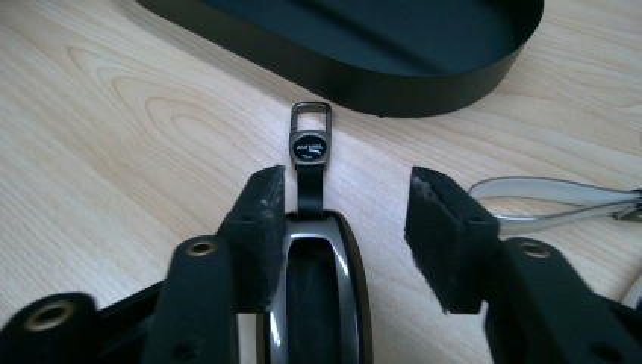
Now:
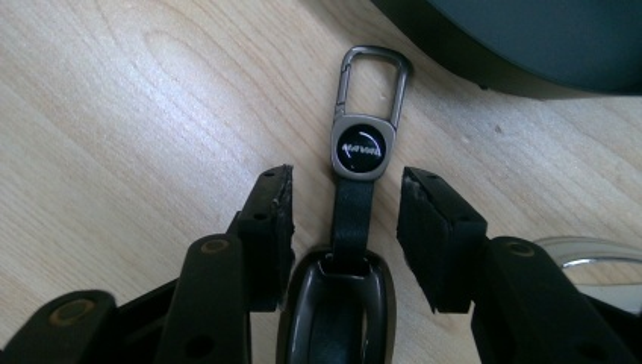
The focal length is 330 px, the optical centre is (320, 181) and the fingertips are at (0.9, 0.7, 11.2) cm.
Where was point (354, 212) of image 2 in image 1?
[312, 186]
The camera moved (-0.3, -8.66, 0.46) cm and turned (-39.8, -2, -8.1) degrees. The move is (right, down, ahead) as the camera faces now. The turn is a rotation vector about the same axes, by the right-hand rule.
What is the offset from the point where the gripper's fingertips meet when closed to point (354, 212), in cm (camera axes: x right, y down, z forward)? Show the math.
Same point in image 1: (312, 186)
Lens distortion: small
Without the rotation = (312, 186) rotated by (39.8, 2, 8.1) degrees = (343, -85)
Shift in y = -85 - 212 = -297 px
Pixels from centre = -85 - 181 = -266 px
Depth = (focal length * move down - pixels from centre * move ahead) / shift = (330 * (-8.66) - (-266) * 0.46) / (-297) = (-2857.8 - (-122.36)) / (-297) = -2735.44 / (-297) = 9.2 cm
Right of the camera = (x - centre x) * depth / focal length = (354 - 320) * 9.2 / 330 = 0.9 cm
Down from the camera = (y - centre y) * depth / focal length = (212 - 181) * 9.2 / 330 = 0.9 cm
From the fingertips = (right, down, depth) - fingertips = (0.9, 0.9, 9.2) - (0.9, 0.7, 11.2) = (0.0, 0.2, -2.0) cm
Would closing now pinch that exact spot? yes
